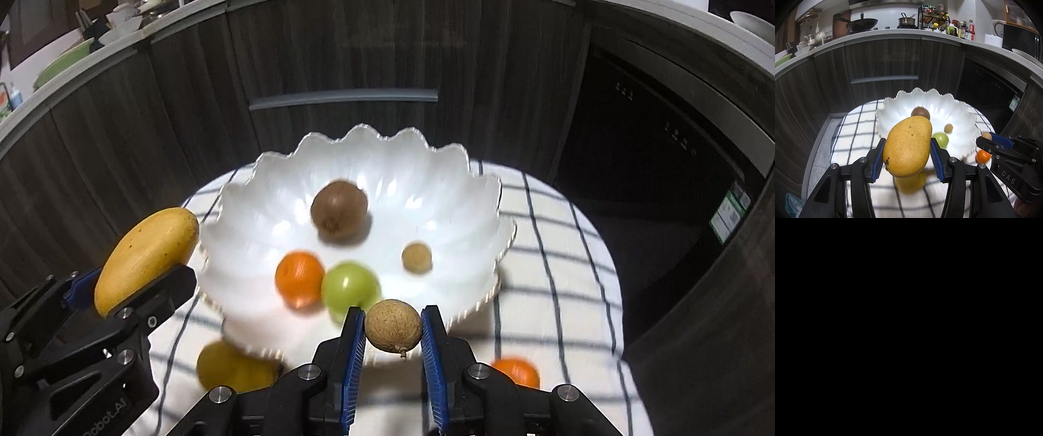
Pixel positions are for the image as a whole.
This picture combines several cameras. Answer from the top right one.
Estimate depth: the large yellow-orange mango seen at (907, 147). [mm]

around 90 mm

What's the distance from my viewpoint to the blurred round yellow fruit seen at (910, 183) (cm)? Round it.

around 15 cm

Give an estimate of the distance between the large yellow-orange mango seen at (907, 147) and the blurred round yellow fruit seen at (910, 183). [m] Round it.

around 0.11 m

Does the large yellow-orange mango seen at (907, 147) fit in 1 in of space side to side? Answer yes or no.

no

